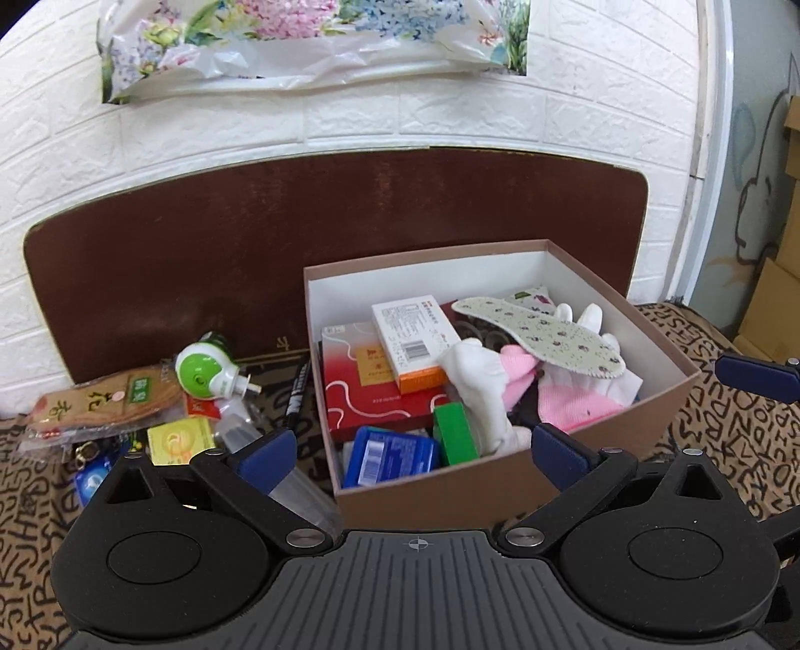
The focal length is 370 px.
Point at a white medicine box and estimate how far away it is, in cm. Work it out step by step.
Location: (414, 335)
Edge pixels: (386, 353), (453, 327)
Apparent size = √((453 − 386)² + (353 − 327)²) = 72 px
True size ≈ 7.0 cm
Depth = focal length × true size ÷ apparent size = 370 × 7.0 ÷ 72 = 36.0 cm
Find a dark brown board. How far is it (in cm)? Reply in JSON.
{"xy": [325, 225], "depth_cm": 37.3}
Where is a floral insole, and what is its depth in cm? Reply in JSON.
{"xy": [544, 335], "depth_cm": 32.7}
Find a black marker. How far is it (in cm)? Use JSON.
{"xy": [297, 394], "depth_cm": 38.0}
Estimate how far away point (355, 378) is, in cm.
33.3
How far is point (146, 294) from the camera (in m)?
0.340
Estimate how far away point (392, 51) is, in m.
0.292
